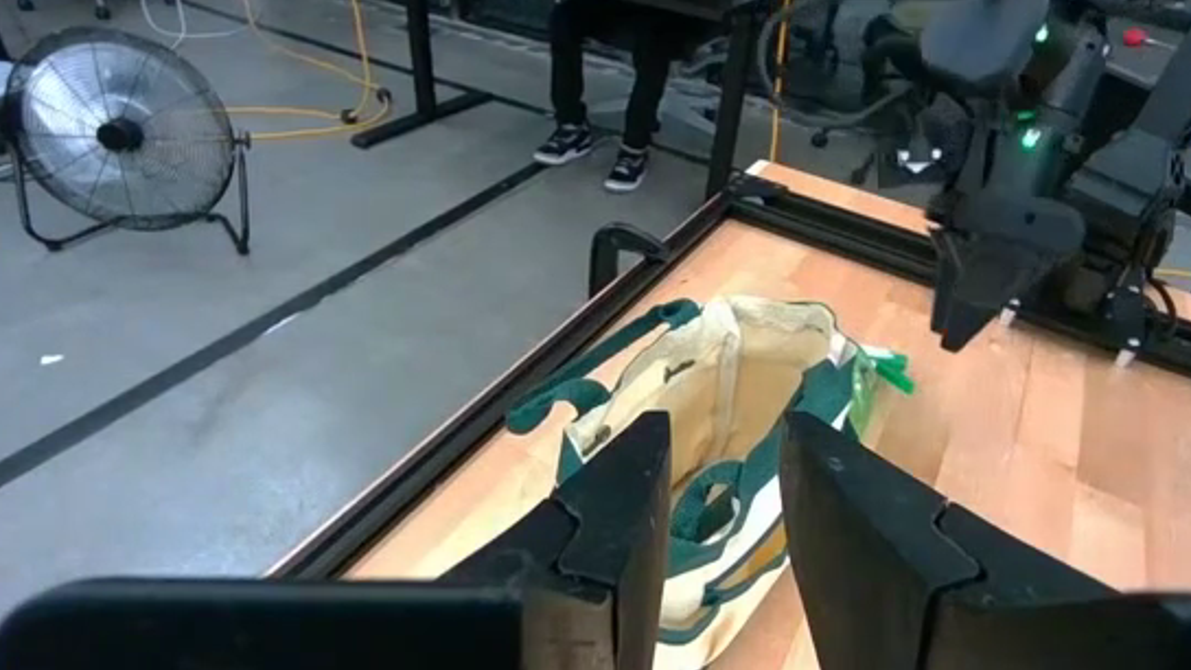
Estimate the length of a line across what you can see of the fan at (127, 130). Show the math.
True span ≈ 53.8 cm
Edges: (126, 229), (128, 36)
Span in pixels = √((128 − 126)² + (229 − 36)²) = 193 px
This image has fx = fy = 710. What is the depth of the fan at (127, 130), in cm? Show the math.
Distance from the camera = focal length × true span / span in pixels = 710 × 53.8 / 193 = 197.9 cm
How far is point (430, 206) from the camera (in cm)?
251.8
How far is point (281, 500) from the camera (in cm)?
145.8
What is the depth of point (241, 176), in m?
2.20
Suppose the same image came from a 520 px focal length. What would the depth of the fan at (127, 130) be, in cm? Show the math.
Distance from the camera = focal length × true span / span in pixels = 520 × 53.8 / 193 = 145.0 cm
